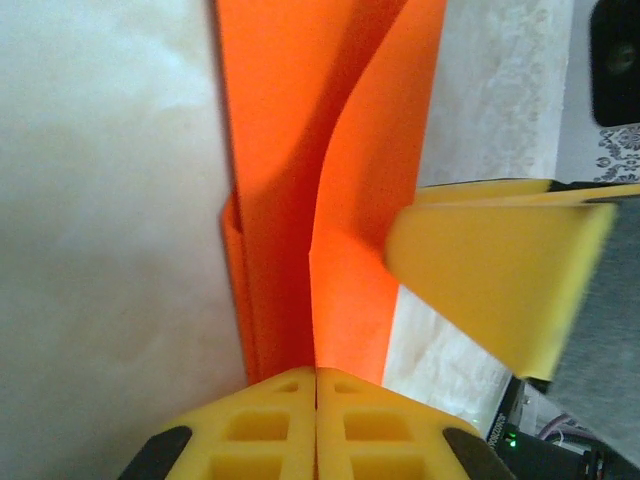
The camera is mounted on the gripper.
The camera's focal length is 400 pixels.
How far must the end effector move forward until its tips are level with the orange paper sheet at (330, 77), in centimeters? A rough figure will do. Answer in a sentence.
Along where the gripper points, the separation between its tips and the orange paper sheet at (330, 77) is 3 centimeters.
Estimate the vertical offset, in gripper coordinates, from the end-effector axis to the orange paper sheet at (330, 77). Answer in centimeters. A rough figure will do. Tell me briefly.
It's 7 centimeters up in the gripper's frame.
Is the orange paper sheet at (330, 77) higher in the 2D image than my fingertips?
Yes.
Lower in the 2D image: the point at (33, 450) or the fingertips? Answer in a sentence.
In the 2D image, the point at (33, 450) appears lower than the fingertips.
